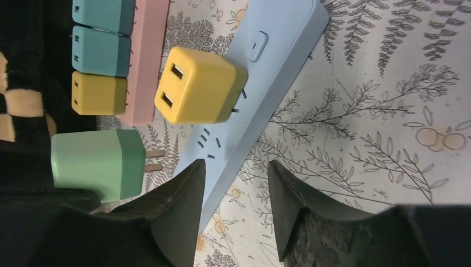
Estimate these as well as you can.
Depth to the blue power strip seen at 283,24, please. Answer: Approx. 13.7 centimeters
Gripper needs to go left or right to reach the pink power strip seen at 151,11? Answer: Left
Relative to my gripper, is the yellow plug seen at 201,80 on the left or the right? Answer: Left
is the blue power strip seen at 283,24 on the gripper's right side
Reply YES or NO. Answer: YES
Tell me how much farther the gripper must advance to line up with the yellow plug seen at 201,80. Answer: Approx. 2.3 centimeters
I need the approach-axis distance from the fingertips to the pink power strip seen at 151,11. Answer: Approx. 16.0 centimeters
